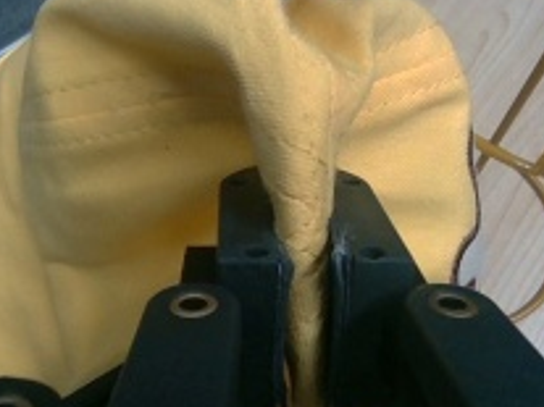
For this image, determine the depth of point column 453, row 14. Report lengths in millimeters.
509 millimeters or so.
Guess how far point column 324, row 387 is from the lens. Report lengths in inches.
Point column 324, row 387 sits about 3.4 inches away.
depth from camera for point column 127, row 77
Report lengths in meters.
I'd estimate 0.119 meters.
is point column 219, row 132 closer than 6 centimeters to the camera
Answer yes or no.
No.
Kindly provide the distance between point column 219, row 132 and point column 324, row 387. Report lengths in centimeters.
Close to 6.0 centimeters.
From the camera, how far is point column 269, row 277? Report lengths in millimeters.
It's about 79 millimeters away.
